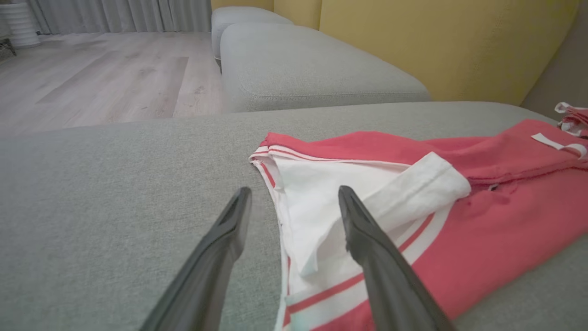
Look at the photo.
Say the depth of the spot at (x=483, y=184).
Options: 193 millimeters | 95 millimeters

193 millimeters

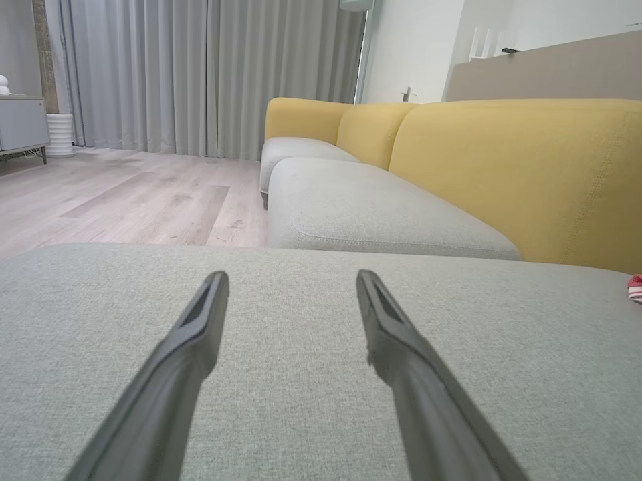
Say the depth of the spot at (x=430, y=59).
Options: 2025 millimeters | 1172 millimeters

2025 millimeters

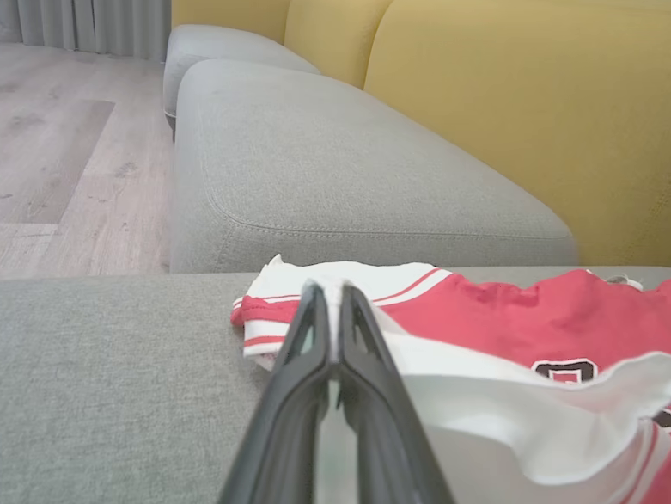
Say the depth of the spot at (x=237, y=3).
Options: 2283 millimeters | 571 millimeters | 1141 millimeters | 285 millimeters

2283 millimeters

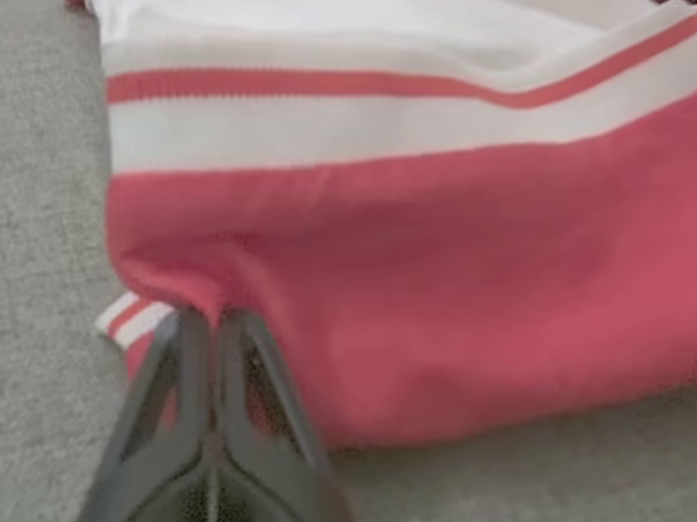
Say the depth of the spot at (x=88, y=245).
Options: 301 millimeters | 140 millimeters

140 millimeters

